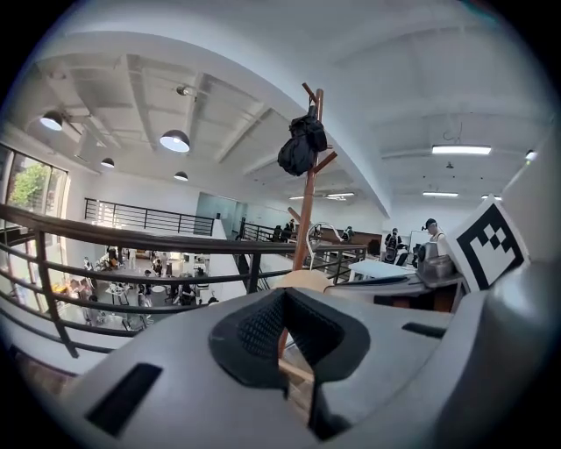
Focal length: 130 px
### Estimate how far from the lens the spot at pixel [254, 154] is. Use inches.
About 183.0in.

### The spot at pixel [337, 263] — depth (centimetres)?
About 173.1cm.

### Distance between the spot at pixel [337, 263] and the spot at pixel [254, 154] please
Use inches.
About 183.3in.

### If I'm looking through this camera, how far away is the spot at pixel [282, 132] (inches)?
About 128.1in.

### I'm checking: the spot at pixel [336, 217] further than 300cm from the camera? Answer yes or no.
Yes.

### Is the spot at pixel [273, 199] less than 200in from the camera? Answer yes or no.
No.

